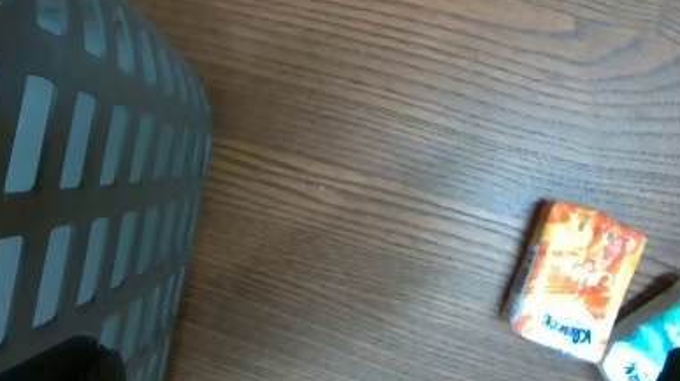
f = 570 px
A grasp on the orange pack requires a jaw opening of about 5.5 centimeters.
The depth of the orange pack is 30.5 centimeters.
distance from the orange pack at (575, 274) to the black slotted basket at (27, 25) is roughly 27.2 centimeters
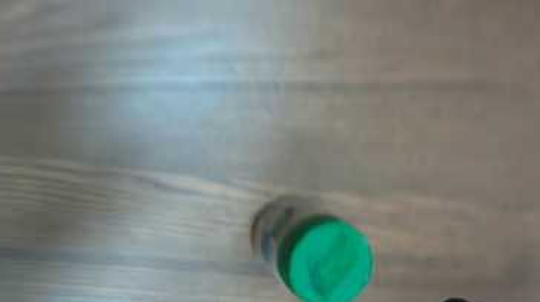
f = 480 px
A grasp on the small bottle at (312, 249) requires a jaw opening of about 6.2 centimeters.
The depth of the small bottle at (312, 249) is 34.2 centimeters.
